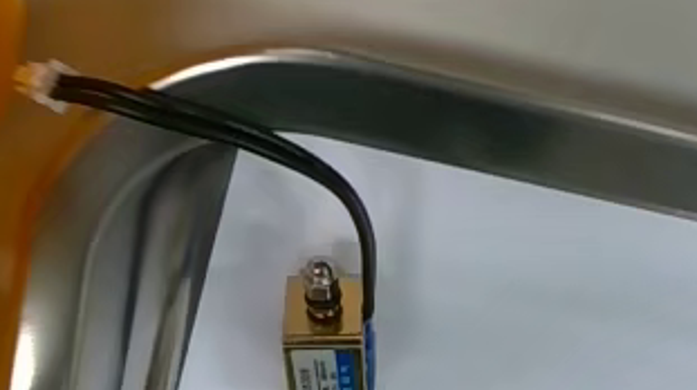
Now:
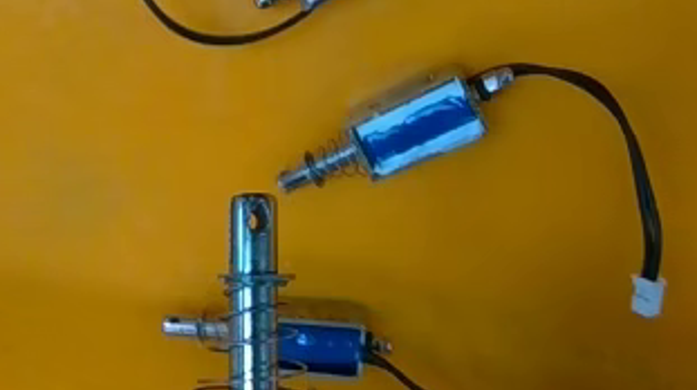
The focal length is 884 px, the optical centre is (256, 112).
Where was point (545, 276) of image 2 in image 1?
out of view
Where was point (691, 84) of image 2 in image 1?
out of view
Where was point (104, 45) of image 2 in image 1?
out of view
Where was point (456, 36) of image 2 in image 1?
out of view
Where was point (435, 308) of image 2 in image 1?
out of view
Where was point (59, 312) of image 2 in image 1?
out of view
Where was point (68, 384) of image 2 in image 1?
out of view
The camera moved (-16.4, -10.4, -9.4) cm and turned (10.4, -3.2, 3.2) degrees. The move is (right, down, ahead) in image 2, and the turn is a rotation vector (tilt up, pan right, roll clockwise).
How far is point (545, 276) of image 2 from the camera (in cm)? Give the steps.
Same point in image 1: out of view, so can't triangulate
Depth ≈ 22.5 cm
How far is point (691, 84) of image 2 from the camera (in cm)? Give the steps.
Same point in image 1: out of view, so can't triangulate
Depth ≈ 21.0 cm
